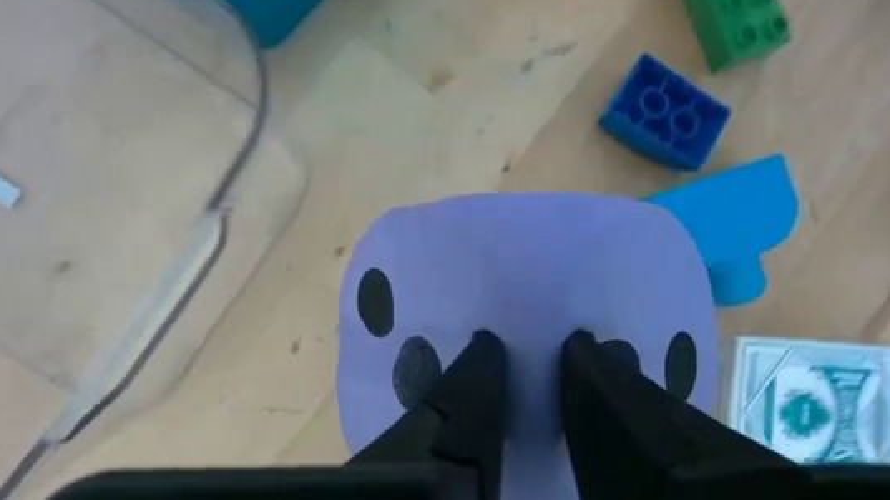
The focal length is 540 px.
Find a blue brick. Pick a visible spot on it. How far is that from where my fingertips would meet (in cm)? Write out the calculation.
Where the fingertips would meet: at (525, 350), depth ≈ 11.0 cm
Blue brick: at (665, 118), depth ≈ 23.1 cm
Ahead = object depth − fingertip depth = 23.1 − 11.0 = 12.1 cm
Right of the fingertips ≈ 7.2 cm
Down from the fingertips ≈ -7.8 cm
Straight-line distance = √(ahead² + right² + down²) = √(12.1² + 7.2² + (-7.8)²) = 16.1 cm
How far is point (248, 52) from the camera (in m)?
0.238
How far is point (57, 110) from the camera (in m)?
0.230
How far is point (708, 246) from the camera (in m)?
0.222
